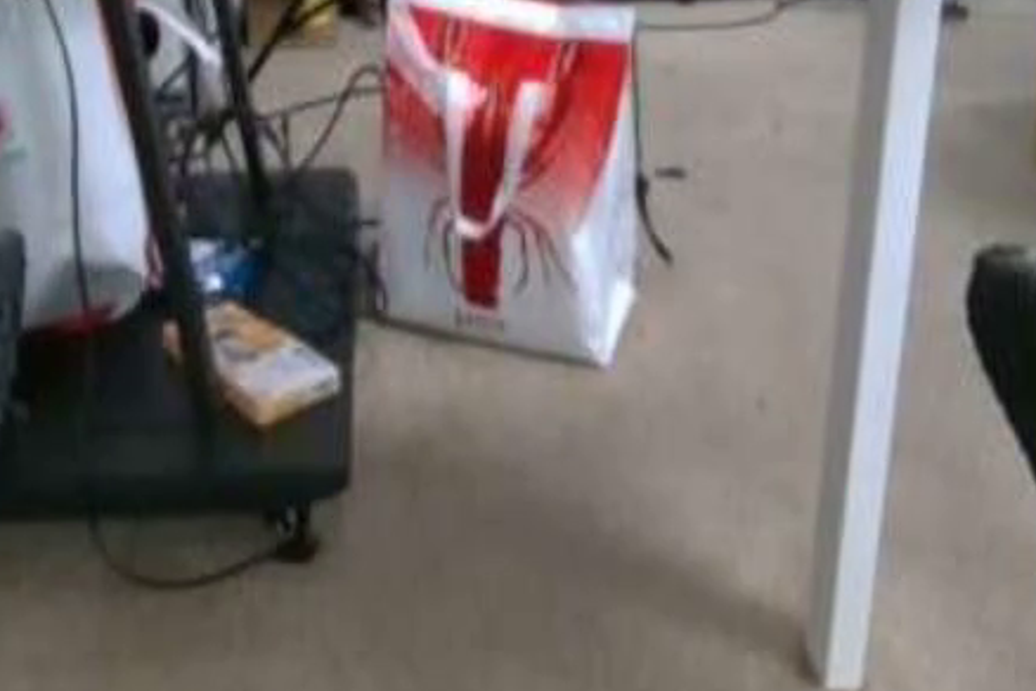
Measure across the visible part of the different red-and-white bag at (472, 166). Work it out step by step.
True span ≈ 29.3 cm
Opposite edges: (384, 164), (632, 171)
Apparent span = √((632 - 384)² + (171 - 164)²) = 248 px
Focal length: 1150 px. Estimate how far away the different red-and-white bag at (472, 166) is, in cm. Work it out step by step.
Distance = focal length · true span / apparent span = 1150 · 29.3 / 248 = 135.9 cm
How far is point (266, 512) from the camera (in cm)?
104.2
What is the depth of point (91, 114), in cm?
113.4
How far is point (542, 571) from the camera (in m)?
1.039
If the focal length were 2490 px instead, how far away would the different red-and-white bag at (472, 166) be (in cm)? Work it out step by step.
Distance = focal length · true span / apparent span = 2490 · 29.3 / 248 = 294.2 cm
